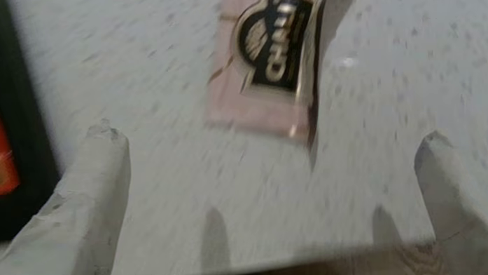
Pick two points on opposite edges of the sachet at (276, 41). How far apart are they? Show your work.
Real size ≈ 5.2 cm
Edge pixels: (217, 30), (319, 49)
Size in pixels = √((319 − 217)² + (49 − 30)²) = 104 px
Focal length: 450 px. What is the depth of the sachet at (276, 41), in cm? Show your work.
Distance = focal length × real size / size in pixels = 450 × 5.2 / 104 = 22.5 cm
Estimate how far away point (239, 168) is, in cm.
23.8
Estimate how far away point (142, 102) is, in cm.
24.4
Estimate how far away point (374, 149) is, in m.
0.22
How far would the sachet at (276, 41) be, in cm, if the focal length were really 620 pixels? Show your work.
Distance = focal length × real size / size in pixels = 620 × 5.2 / 104 = 31.0 cm
